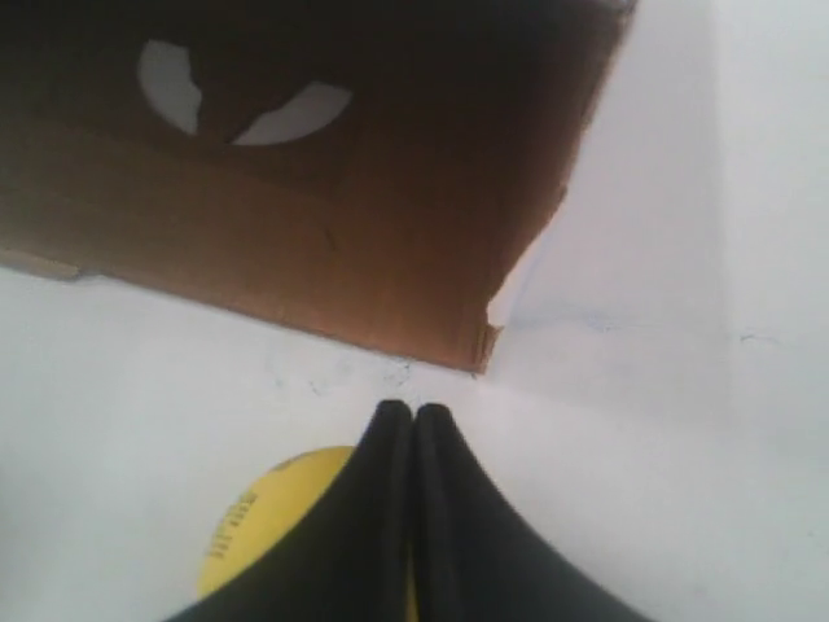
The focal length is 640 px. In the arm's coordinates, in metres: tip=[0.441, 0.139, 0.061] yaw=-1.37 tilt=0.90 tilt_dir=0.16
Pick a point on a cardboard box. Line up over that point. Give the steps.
Cardboard box: at (341, 169)
Where the gripper would land: (392, 516)
Offset right in the picture ≈ -0.021 m
Offset up in the picture ≈ 0.117 m
Picture right, in the arm's axes = (cos(yaw), sin(yaw)) = (cos(-1.37), sin(-1.37)) = (0.199, -0.980)
Picture up, in the arm's axes = (-sin(yaw), cos(yaw)) = (0.980, 0.199)
Move = offset right × picture right + offset up × picture up = -0.021 × (0.199, -0.980) + 0.117 × (0.980, 0.199) = (0.110, 0.044) m
New position = tip + move = (0.441, 0.139) + (0.110, 0.044) = (0.551, 0.183) m
Length of the move = √(0.110² + 0.044²) = 0.118 m
Already lined up (within 0.02 m)? 0.118 ≥ 0.02, so no
